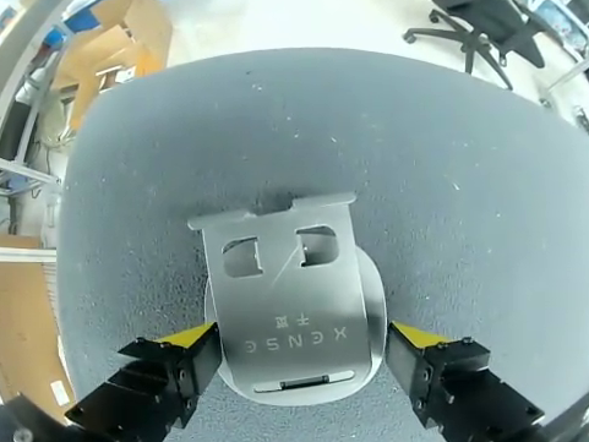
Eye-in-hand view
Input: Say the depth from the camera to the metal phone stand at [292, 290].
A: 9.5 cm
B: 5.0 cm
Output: A: 9.5 cm
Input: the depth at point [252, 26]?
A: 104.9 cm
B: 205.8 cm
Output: A: 104.9 cm
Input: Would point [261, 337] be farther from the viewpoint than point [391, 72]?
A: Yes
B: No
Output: B: No
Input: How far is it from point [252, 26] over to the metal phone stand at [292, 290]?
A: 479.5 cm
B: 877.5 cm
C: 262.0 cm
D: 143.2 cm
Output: D: 143.2 cm
